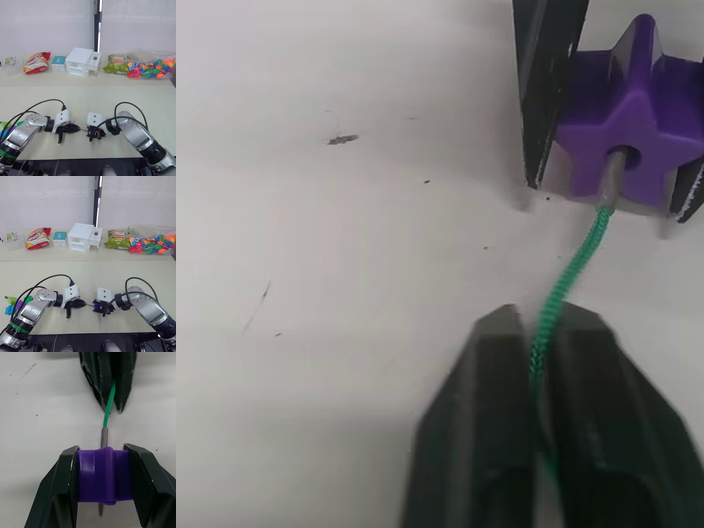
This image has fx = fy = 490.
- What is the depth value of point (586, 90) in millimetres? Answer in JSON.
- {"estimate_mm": 101}
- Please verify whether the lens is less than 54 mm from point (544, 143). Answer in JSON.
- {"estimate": false}
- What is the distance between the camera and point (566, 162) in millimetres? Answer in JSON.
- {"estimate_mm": 122}
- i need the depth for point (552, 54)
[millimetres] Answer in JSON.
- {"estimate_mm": 91}
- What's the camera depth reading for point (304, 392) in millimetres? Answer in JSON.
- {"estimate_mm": 95}
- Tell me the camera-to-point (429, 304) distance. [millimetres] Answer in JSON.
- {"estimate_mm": 103}
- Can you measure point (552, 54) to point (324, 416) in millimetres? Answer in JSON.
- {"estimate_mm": 81}
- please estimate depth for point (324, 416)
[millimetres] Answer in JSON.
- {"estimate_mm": 92}
